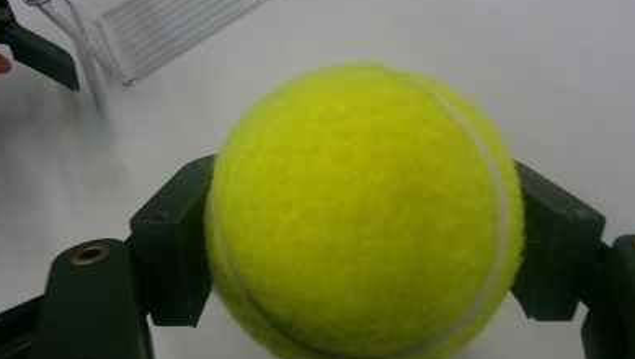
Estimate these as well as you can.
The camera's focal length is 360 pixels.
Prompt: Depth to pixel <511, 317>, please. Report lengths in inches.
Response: About 5.7 in.

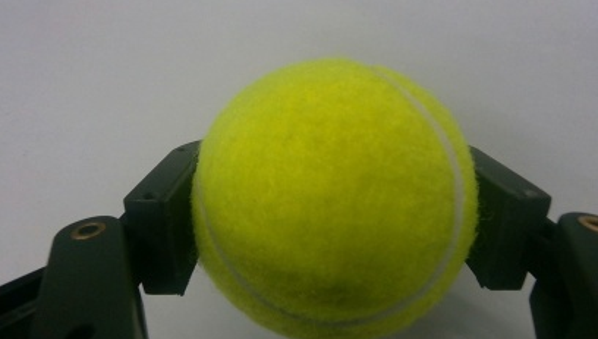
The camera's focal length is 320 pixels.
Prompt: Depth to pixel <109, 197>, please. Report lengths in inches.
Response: About 6.2 in.

